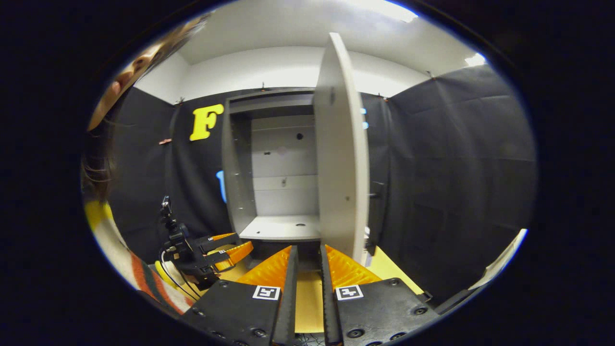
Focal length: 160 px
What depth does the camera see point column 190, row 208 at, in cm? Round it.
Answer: 90 cm
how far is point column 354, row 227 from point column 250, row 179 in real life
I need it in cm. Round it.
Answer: 64 cm
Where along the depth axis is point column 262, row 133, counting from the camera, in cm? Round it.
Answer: 77 cm
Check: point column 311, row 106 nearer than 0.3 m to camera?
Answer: no
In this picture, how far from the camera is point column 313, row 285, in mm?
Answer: 533 mm
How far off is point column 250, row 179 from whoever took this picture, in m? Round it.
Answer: 0.71 m
